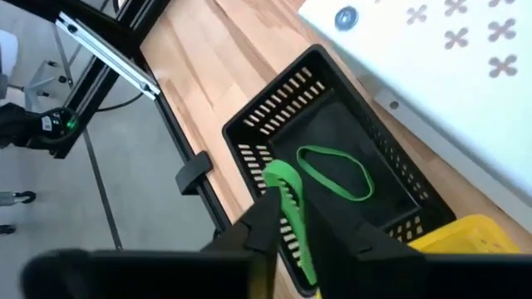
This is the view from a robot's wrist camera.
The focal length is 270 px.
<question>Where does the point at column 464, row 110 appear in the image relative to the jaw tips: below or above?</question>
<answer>Above</answer>
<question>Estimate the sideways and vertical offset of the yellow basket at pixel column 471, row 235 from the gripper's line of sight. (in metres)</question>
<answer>0.100 m to the right, 0.037 m down</answer>
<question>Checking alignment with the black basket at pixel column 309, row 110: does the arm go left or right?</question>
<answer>Right</answer>
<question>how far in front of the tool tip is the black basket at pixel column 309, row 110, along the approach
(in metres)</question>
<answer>0.163 m</answer>
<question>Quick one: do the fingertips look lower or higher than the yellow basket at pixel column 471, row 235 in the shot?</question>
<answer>Higher</answer>
